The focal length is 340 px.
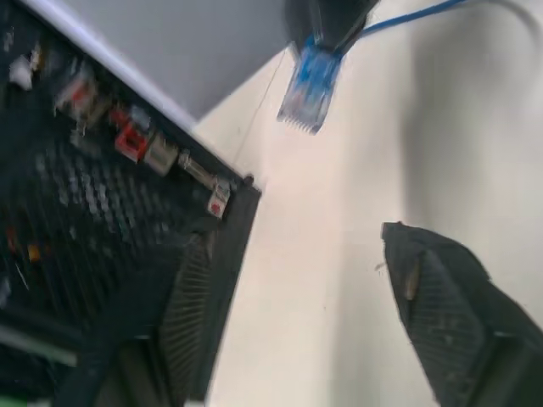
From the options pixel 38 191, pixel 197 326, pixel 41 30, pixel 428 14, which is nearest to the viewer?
pixel 197 326

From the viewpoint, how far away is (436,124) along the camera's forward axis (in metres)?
0.209

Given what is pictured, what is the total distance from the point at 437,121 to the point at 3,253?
25.1 cm

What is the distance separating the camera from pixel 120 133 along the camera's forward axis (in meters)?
0.234

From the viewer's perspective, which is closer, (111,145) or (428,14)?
(111,145)

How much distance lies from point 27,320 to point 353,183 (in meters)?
0.199

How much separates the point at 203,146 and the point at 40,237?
148 millimetres

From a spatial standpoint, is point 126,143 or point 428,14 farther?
point 428,14

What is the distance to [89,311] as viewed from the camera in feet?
0.574

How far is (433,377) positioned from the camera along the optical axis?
73 mm

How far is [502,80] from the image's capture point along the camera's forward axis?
7.59 inches

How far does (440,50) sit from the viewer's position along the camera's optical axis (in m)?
0.252

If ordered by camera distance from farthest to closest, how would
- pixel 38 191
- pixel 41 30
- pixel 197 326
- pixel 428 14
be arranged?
pixel 428 14, pixel 41 30, pixel 38 191, pixel 197 326

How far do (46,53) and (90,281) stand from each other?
15.3cm

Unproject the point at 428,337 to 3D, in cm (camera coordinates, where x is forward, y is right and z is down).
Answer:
(7.4, 3.5, 3.0)

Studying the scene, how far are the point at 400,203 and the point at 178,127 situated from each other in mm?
184

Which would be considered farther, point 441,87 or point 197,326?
point 441,87

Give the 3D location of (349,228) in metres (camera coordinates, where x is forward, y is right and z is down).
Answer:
(0.207, 0.047, 0.015)

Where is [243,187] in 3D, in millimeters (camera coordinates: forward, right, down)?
(304, -27, -16)

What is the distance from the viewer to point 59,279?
171 millimetres

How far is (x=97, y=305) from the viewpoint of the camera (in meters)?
0.179

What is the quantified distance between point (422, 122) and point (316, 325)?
0.480 feet

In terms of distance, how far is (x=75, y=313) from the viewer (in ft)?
0.558
